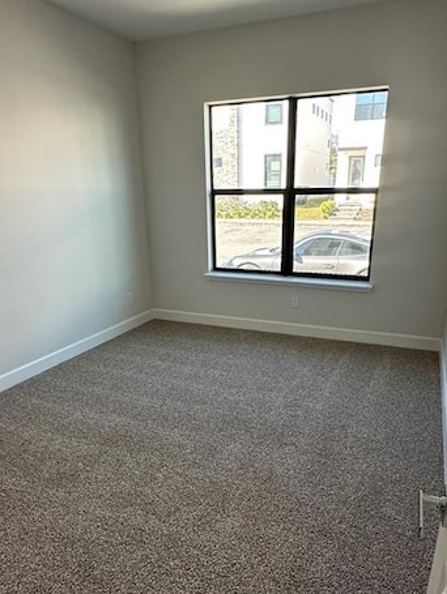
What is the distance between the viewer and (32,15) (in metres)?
3.59

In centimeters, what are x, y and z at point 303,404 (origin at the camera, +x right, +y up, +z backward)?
(58, -80, -312)

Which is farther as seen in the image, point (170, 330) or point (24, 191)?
point (170, 330)

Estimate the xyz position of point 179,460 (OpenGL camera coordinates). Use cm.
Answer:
(-26, -97, -248)

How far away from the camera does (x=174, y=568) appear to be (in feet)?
5.61

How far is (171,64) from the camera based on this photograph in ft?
15.1

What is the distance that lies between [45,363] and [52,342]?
21cm

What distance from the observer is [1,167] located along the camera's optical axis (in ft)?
11.3

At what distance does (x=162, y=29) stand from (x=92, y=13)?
648mm

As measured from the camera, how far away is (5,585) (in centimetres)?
165

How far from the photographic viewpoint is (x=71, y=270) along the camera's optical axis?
4.10m

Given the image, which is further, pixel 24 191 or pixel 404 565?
pixel 24 191

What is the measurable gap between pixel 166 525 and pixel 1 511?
837mm

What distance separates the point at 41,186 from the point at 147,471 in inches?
100.0

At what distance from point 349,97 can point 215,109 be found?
4.27 feet

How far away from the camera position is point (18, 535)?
1.91 metres

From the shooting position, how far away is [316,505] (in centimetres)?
207

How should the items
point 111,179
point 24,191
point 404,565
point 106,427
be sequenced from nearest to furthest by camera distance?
point 404,565, point 106,427, point 24,191, point 111,179

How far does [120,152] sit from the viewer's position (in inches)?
182

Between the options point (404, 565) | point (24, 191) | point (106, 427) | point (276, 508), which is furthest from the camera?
point (24, 191)

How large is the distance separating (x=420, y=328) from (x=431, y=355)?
0.94 ft

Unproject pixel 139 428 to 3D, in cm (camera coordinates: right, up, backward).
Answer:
(-56, -89, -283)

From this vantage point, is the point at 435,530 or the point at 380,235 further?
the point at 380,235
